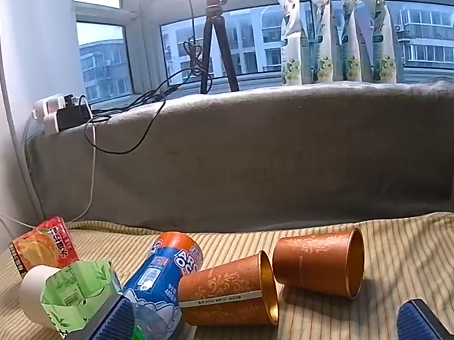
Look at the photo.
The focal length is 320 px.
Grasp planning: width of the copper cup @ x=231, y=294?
Roughly 2.3 in.
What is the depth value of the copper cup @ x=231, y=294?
About 10.6 in from the camera.
